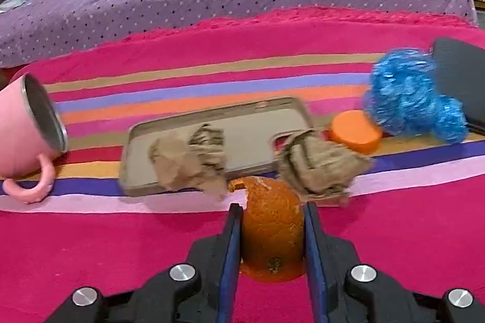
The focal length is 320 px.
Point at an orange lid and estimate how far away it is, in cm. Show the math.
Location: (354, 139)
Edge pixels: (333, 117), (381, 142)
Size in the image = √((381 - 333)² + (142 - 117)²) = 54 px
Actual size ≈ 4.1 cm
Distance from the camera = focal length · actual size / size in the image = 320 · 4.1 / 54 = 24.3 cm
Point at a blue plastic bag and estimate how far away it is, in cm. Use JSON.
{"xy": [411, 100], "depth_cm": 21.3}
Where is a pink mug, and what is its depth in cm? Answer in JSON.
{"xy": [18, 136], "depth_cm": 18.6}
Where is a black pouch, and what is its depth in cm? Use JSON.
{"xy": [466, 84], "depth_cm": 26.2}
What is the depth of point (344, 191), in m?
0.179
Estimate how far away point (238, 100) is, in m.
0.276
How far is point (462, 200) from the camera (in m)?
0.183
